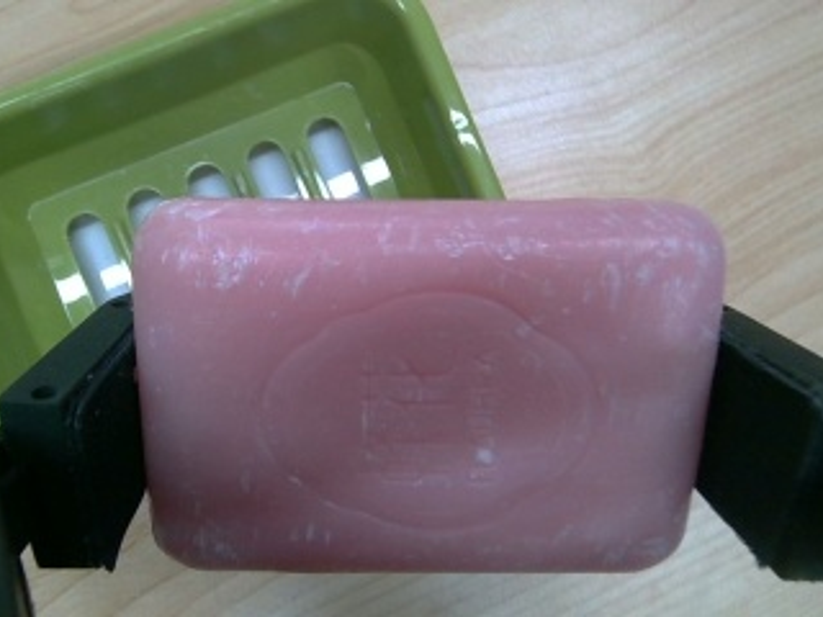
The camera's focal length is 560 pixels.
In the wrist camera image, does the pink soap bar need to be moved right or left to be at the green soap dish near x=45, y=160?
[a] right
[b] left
b
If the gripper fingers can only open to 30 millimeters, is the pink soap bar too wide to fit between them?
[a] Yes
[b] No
a
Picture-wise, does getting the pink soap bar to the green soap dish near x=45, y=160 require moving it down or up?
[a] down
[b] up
b
